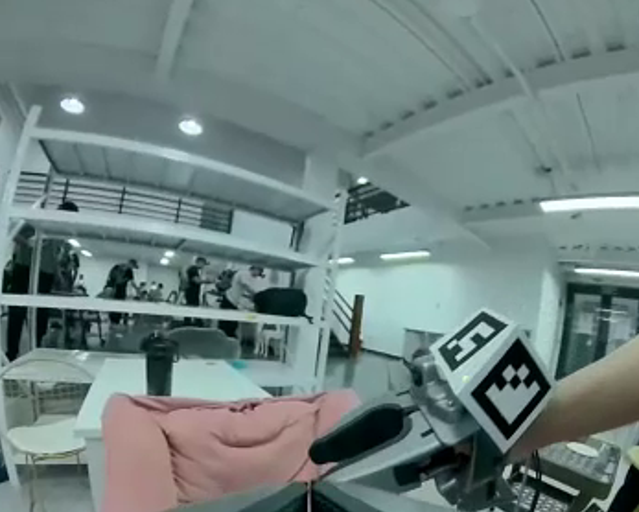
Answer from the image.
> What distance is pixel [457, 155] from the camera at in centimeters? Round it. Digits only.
294
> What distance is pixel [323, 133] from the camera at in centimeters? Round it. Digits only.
282
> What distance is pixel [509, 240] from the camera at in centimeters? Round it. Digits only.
439
